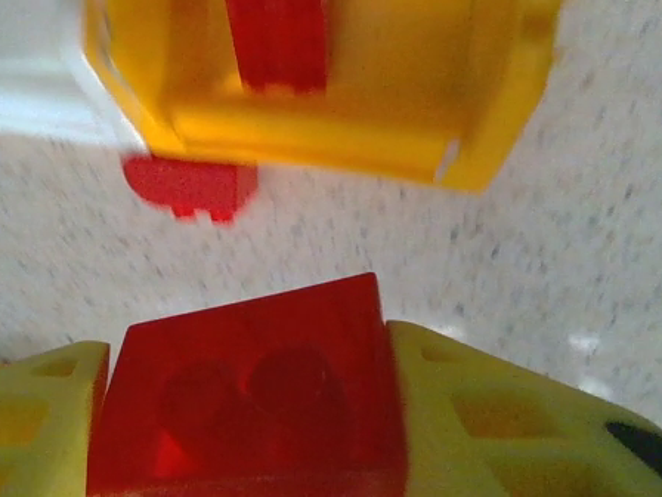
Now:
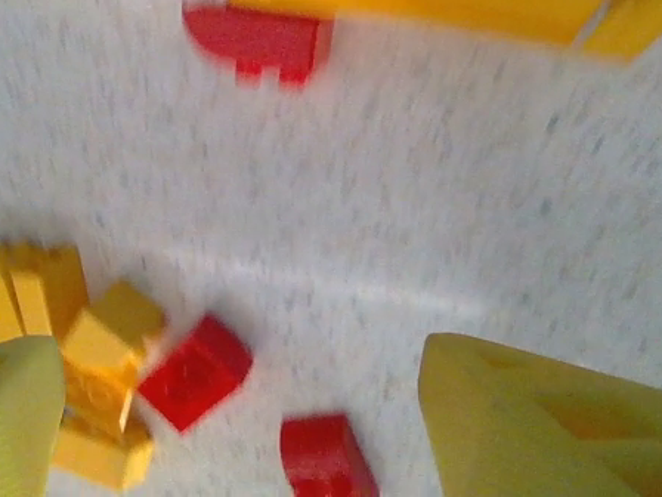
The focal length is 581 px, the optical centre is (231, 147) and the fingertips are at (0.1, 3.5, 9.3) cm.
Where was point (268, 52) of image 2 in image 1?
[194, 195]
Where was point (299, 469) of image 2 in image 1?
out of view
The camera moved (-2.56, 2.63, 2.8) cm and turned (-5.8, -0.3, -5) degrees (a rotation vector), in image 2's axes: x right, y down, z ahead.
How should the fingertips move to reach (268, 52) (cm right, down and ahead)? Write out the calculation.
Match in image 1: (194, 195)
Lens distortion: small
Corrected for the turn = (194, 195) rotated by (5.8, 0.3, 5) degrees = (196, 133)
Parallax in y = 133 - 52 = 81 px
Pixels from centre = 133 - 147 = -14 px
Depth = (focal length * move down - pixels from centre * move ahead) / parallax = (581 * 2.63 - (-14) * 2.8) / 81 = (1528.03 - (-39.2)) / 81 = 1567.23 / 81 = 19.3 cm
Right of the camera = (x - centre x) * depth / focal length = (268 - 231) * 19.3 / 581 = 1.2 cm
Down from the camera = (y - centre y) * depth / focal length = (52 - 147) * 19.3 / 581 = -3.2 cm
From the fingertips = (right, down, depth) - fingertips = (1.2, -3.2, 19.3) - (0.1, 3.5, 9.3) = (1.1, -6.7, 10.0) cm
Would closing now pinch that exact spot? no
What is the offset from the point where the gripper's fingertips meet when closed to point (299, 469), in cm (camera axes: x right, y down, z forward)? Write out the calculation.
Match in image 1: out of view, so can't triangulate
Depth ~ 25.6 cm
Right of the camera = (x - centre x) * depth / focal length = (299 - 231) * 25.6 / 581 = 3.0 cm
Down from the camera = (y - centre y) * depth / focal length = (469 - 147) * 25.6 / 581 = 14.2 cm
From the fingertips = (right, down, depth) - fingertips = (3.0, 14.2, 25.6) - (0.1, 3.5, 9.3) = (2.9, 10.7, 16.3) cm
Would closing now pinch that exact spot? no
